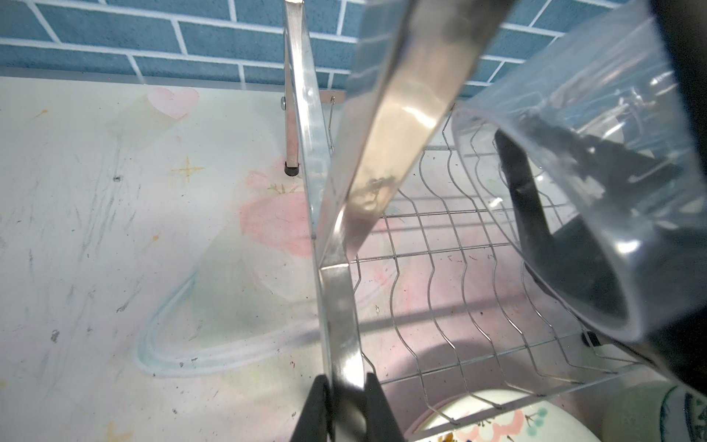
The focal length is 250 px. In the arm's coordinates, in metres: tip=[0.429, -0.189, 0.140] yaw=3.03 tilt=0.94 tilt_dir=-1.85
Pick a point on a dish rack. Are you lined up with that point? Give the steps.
Dish rack: at (460, 327)
Spot straight below the gripper: (341, 385)
Offset right in the picture: about 0.153 m
Offset up in the picture: about 0.041 m
Picture right, in the arm's axes = (cos(yaw), sin(yaw)) = (cos(3.03), sin(3.03)) = (-0.994, 0.111)
Picture up, in the arm's axes = (-sin(yaw), cos(yaw)) = (-0.111, -0.994)
Move = offset right * picture right + offset up * picture up = 0.153 * (-0.994, 0.111) + 0.041 * (-0.111, -0.994) = (-0.157, -0.024) m
New position = tip + move = (0.429, -0.189) + (-0.157, -0.024) = (0.272, -0.213) m
Length of the move = sqrt((-0.157)^2 + (-0.024)^2) = 0.159 m
Lined up (within 0.02 m)? 0.159 >= 0.02, so no
